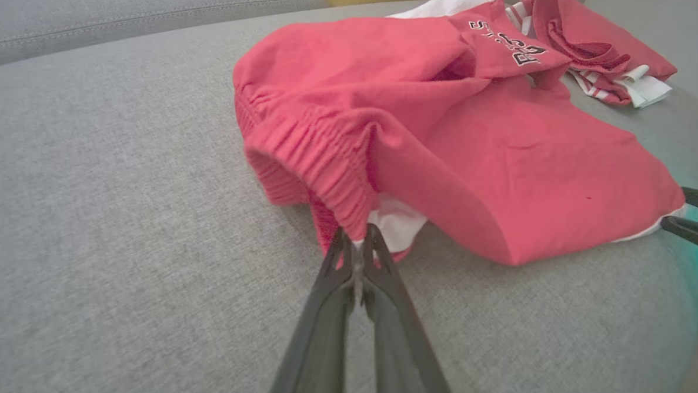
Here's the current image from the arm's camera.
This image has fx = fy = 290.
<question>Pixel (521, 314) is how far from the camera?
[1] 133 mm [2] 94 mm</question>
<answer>[1]</answer>
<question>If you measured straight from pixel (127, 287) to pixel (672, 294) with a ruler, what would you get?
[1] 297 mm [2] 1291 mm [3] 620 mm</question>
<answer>[1]</answer>
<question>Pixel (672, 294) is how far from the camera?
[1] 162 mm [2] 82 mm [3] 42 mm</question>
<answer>[1]</answer>
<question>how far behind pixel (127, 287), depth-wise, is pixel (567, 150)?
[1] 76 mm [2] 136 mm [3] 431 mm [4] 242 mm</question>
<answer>[1]</answer>
